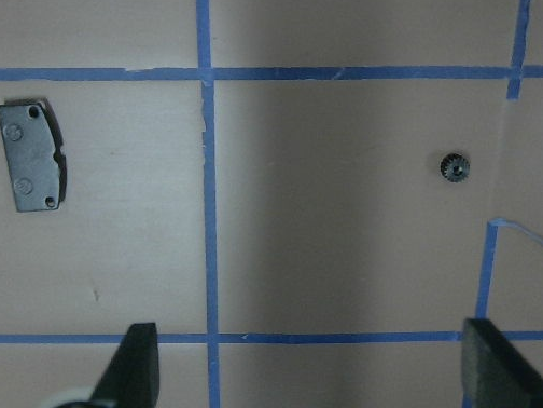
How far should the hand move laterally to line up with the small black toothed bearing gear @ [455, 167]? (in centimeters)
Just about 13.9cm right.

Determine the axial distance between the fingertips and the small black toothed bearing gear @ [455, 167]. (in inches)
Roughly 10.0in ahead of the tips.

